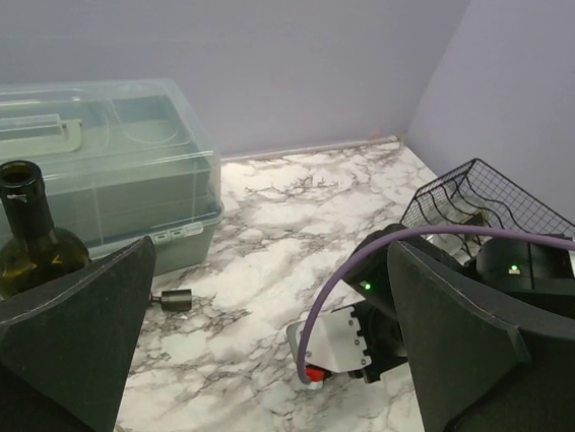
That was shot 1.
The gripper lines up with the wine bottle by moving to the left.
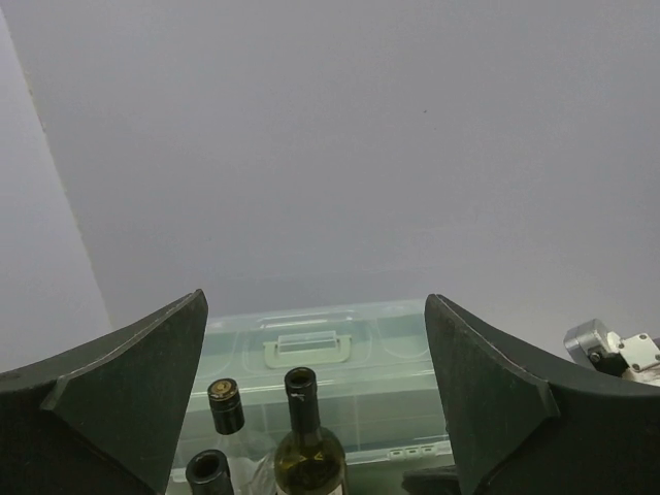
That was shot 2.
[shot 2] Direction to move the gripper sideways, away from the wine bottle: right.
